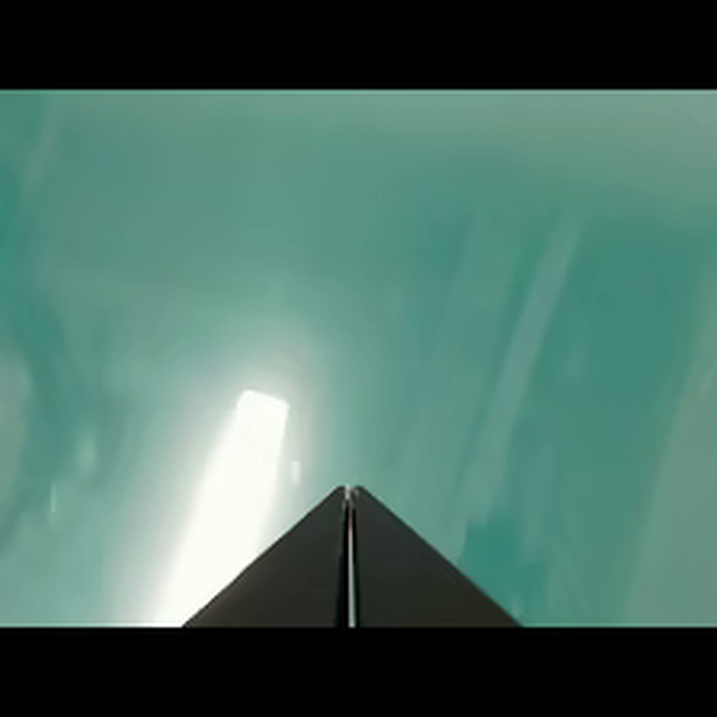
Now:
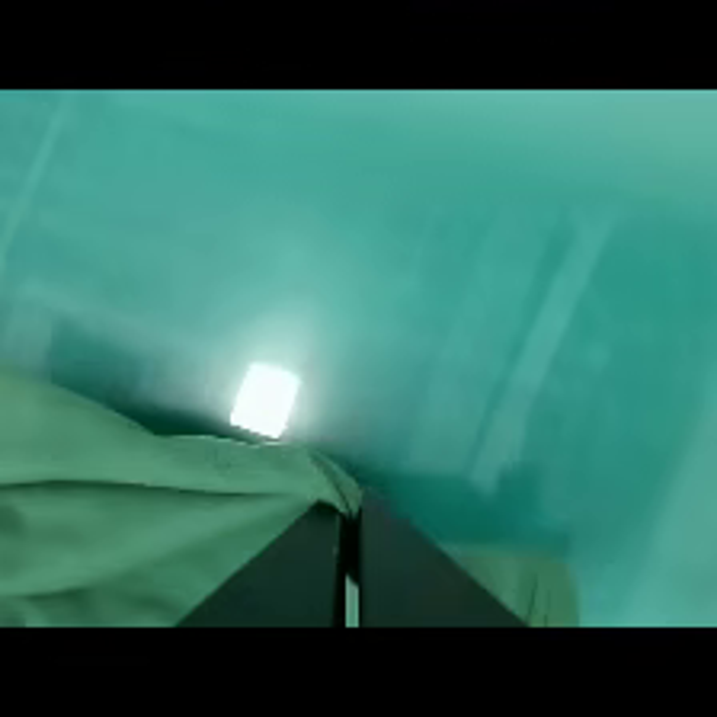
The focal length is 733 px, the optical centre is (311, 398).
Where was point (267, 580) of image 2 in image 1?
on the gripper
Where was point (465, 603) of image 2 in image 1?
on the gripper
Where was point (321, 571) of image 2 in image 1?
on the gripper
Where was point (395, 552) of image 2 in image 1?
on the gripper
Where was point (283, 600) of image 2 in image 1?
on the gripper
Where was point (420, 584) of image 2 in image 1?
on the gripper
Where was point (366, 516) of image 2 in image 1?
on the gripper
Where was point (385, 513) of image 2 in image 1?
on the gripper
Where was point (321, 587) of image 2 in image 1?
on the gripper
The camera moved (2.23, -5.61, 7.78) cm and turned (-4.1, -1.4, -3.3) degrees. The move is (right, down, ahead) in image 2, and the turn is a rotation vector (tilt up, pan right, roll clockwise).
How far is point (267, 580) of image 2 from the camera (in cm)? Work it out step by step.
Match in image 1: it moves with the camera, so can't triangulate
Estimated depth ≈ 11.7 cm
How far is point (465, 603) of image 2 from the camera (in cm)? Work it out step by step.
Match in image 1: it moves with the camera, so can't triangulate
Estimated depth ≈ 11.0 cm
